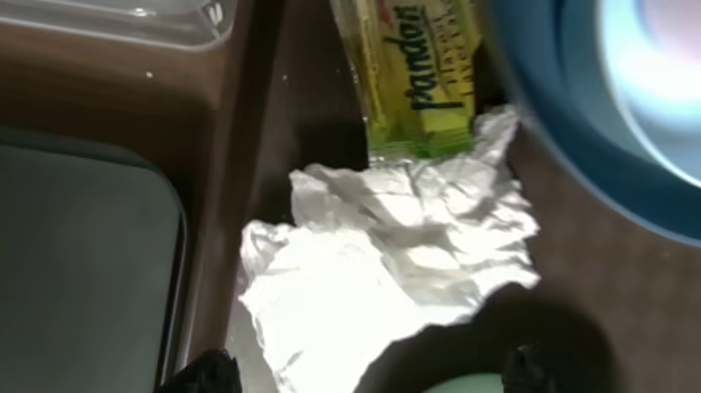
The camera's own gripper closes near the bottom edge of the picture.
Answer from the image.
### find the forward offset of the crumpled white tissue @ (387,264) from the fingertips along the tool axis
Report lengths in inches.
2.9

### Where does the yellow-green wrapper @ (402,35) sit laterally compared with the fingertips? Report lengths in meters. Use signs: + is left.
-0.013

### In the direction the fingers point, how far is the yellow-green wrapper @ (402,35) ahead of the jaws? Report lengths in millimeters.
117

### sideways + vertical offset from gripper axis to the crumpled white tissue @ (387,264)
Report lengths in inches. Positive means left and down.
-0.3, 1.0

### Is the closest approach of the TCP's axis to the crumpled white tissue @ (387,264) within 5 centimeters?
Yes

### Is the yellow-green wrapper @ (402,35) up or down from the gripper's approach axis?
up

